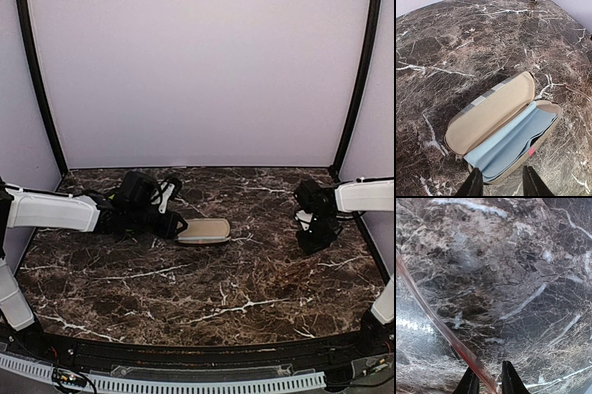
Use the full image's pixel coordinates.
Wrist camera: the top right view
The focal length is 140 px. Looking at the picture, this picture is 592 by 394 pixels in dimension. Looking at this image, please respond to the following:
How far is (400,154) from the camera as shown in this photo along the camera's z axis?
162mm

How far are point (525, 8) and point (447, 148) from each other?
0.44 meters

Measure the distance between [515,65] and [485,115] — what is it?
0.13m

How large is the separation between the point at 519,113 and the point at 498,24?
23.1 centimetres

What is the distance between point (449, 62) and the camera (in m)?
0.24

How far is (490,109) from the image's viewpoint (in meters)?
0.18

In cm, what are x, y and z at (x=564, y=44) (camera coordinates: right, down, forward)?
(19.7, -15.3, 34.0)

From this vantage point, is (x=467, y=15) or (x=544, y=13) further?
(x=544, y=13)

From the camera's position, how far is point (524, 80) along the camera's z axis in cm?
20.3

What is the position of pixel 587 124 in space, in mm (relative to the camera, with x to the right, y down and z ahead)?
(197, 55, 245)

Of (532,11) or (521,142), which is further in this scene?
(532,11)

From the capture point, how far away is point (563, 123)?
0.768 feet

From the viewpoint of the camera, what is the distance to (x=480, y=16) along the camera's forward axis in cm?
31.3

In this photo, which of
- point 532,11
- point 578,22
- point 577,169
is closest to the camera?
point 577,169

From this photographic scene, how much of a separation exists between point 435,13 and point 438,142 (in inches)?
12.21

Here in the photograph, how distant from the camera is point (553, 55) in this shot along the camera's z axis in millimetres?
305

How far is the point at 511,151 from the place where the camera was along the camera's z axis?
0.548 feet

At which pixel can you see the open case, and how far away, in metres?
(503, 126), 0.194 metres
